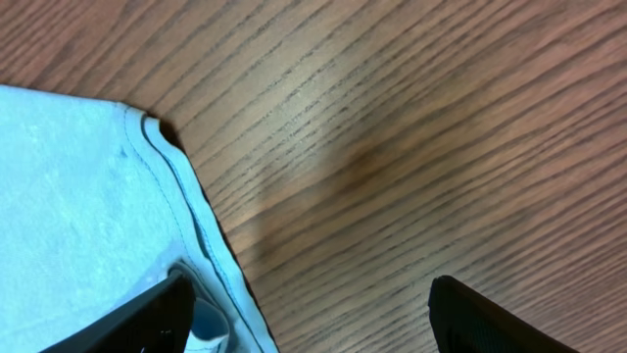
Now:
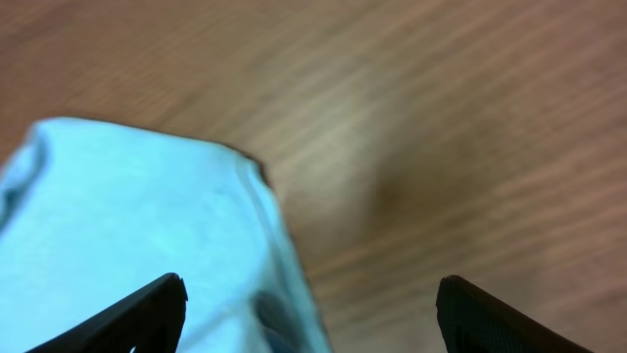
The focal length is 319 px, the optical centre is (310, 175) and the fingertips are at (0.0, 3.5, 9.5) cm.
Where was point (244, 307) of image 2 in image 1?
[168, 276]
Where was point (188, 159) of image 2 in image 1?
[84, 120]
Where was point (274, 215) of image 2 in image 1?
[189, 178]
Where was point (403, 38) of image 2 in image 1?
out of view
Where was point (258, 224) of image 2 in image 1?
[170, 187]
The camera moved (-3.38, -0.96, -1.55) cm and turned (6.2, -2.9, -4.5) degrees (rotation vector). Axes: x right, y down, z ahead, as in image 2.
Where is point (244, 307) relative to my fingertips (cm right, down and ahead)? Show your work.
In image 1: (168, 276)
Lens distortion: small
Corrected for the turn = (168, 276) rotated by (-6.2, 2.9, 4.5) degrees = (173, 301)
Parallax in x = 173 - 244 = -71 px
Pixels from centre = 173 - 310 = -137 px
Depth = (focal length * move right - pixels from centre * move ahead) / parallax = (319 * (-3.38) - (-137) * (-1.55)) / (-71) = (-1078.22 - 212.35) / (-71) = -1290.57 / (-71) = 18.2 cm
Right of the camera = (x - centre x) * depth / focal length = (244 - 310) * 18.2 / 319 = -3.8 cm
Down from the camera = (y - centre y) * depth / focal length = (307 - 175) * 18.2 / 319 = 7.5 cm
Offset = (right, down, depth) - fingertips = (-3.8, 7.5, 18.2) - (0.0, 3.5, 9.5) = (-3.8, 4.0, 8.7) cm
If I closed now, would that point be between the fingertips? no
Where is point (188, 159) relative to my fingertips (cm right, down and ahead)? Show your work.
In image 1: (84, 120)
Lens distortion: small
Corrected for the turn = (84, 120) rotated by (-6.2, 2.9, 4.5) degrees = (114, 140)
Parallax in x = 114 - 188 = -74 px
Pixels from centre = 114 - 310 = -196 px
Depth = (focal length * move right - pixels from centre * move ahead) / parallax = (319 * (-3.38) - (-196) * (-1.55)) / (-74) = (-1078.22 - 303.8) / (-74) = -1382.02 / (-74) = 18.7 cm
Right of the camera = (x - centre x) * depth / focal length = (188 - 310) * 18.7 / 319 = -7.2 cm
Down from the camera = (y - centre y) * depth / focal length = (159 - 175) * 18.7 / 319 = -0.9 cm
Offset = (right, down, depth) - fingertips = (-7.2, -0.9, 18.7) - (0.0, 3.5, 9.5) = (-7.2, -4.4, 9.2) cm
If I closed now, would that point be between the fingertips? no
